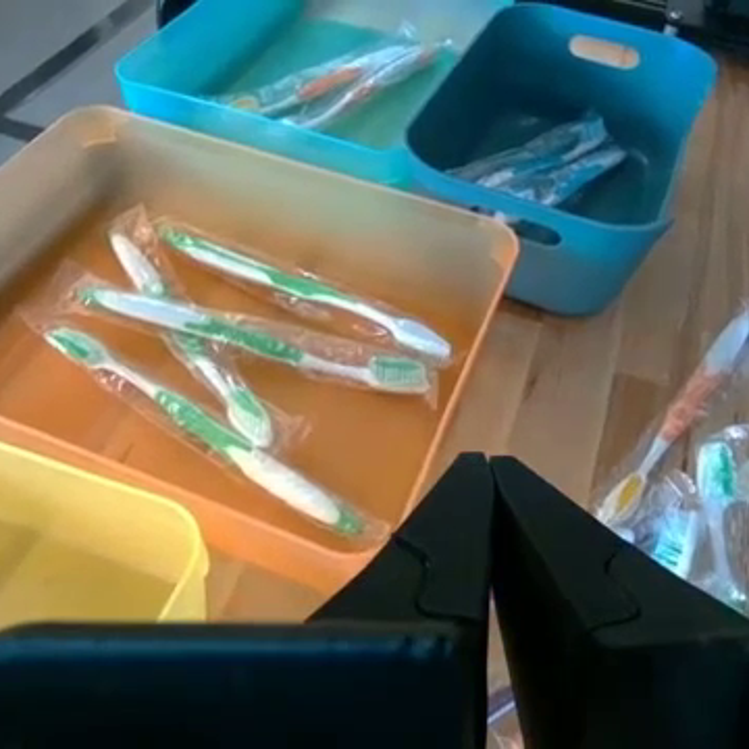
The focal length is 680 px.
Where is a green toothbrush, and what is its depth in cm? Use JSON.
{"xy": [390, 373], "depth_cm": 33.6}
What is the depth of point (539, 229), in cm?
33.0
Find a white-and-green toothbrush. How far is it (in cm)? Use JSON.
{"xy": [246, 412], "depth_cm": 31.5}
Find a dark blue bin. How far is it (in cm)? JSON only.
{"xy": [519, 86], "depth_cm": 47.4}
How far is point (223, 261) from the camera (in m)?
0.376
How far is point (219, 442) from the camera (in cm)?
30.9
